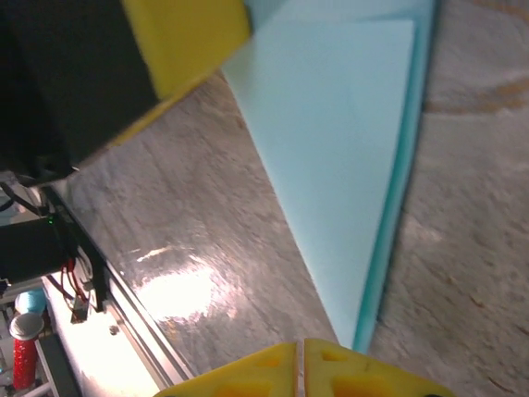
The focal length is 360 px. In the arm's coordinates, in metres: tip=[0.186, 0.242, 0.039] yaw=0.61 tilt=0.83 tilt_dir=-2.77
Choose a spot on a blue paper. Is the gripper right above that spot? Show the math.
Blue paper: at (327, 95)
Going straight down, the gripper lands at: (366, 317)
Offset right in the image ~ -0.014 m
Offset up in the image ~ 0.066 m
Image right, in the arm's axes = (cos(yaw), sin(yaw)) = (cos(0.61), sin(0.61)) = (0.820, 0.573)
Image up, in the arm's axes = (-sin(yaw), cos(yaw)) = (-0.573, 0.820)
Move = offset right * image right + offset up * image up = -0.014 * (0.820, 0.573) + 0.066 * (-0.573, 0.820) = (-0.049, 0.046) m
Target = tip + move = (0.186, 0.242) + (-0.049, 0.046) = (0.137, 0.288) m
Length of the move = sqrt((-0.049)**2 + 0.046**2) = 0.067 m
Lined up (within 0.02 m)? 0.067 >= 0.02, so no
